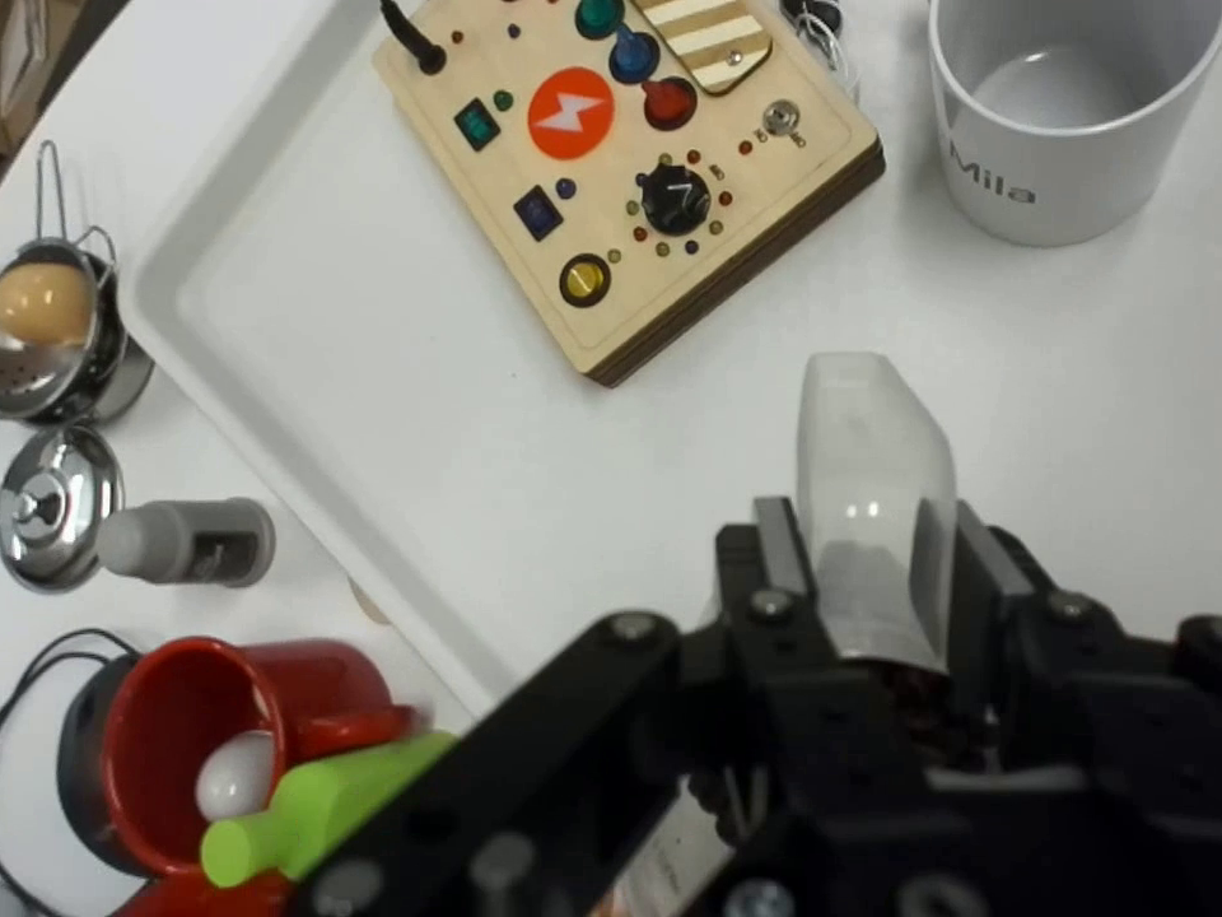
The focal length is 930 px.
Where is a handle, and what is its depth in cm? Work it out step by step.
Position in the image: (354, 730)
Edges: (295, 743), (417, 715)
Size in the image = √((417 − 295)² + (743 − 715)²) = 125 px
Actual size ≈ 4.8 cm
Distance from the camera = focal length × actual size ÷ size in the image = 930 × 4.8 ÷ 125 = 35.7 cm
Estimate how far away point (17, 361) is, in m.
0.485
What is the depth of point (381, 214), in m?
0.472
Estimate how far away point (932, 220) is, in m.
0.381
